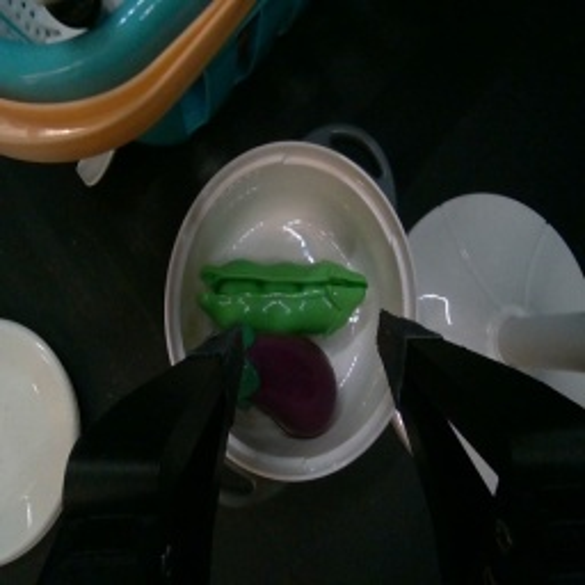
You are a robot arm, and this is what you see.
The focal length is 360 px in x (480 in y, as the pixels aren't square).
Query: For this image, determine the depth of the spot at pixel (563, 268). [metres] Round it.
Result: approximately 0.21 m
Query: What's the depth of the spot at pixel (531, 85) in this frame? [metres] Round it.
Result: approximately 0.23 m
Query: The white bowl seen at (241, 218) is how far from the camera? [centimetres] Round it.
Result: approximately 19 cm
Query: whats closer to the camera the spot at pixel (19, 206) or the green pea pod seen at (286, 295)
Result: the green pea pod seen at (286, 295)
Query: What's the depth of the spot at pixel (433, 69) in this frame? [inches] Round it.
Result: approximately 9 in
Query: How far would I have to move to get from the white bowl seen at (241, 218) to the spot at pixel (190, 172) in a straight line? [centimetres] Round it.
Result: approximately 5 cm
